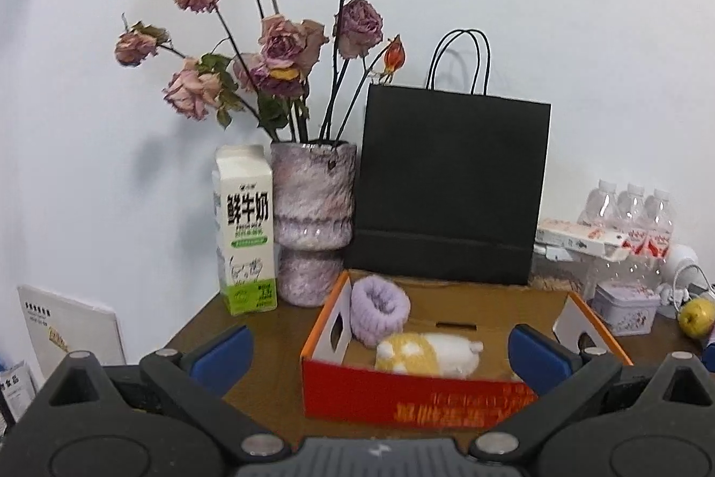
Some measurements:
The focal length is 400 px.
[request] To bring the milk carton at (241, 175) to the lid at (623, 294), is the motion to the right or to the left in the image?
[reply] right
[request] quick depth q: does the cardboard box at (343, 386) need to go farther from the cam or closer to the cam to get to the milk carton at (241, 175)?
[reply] farther
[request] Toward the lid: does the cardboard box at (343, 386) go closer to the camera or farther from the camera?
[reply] farther
